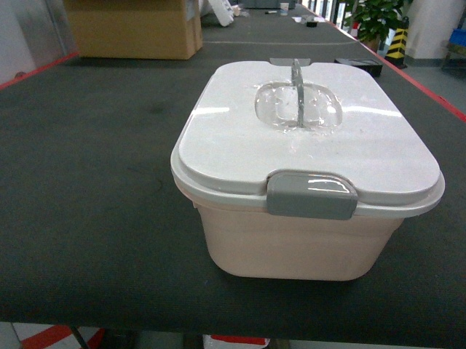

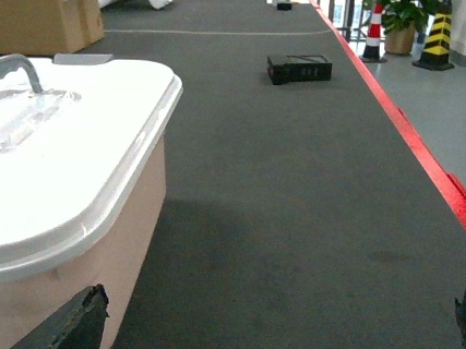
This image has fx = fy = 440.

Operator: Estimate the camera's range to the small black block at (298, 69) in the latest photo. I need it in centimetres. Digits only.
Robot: 99.0
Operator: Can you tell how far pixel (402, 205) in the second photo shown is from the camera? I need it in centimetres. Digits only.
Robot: 54.4
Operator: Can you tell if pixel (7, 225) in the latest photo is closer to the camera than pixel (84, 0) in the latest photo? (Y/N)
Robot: Y.
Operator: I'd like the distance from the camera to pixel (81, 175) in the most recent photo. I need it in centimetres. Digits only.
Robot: 27.7
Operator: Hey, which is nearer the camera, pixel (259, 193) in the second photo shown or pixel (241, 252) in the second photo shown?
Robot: pixel (241, 252) in the second photo shown
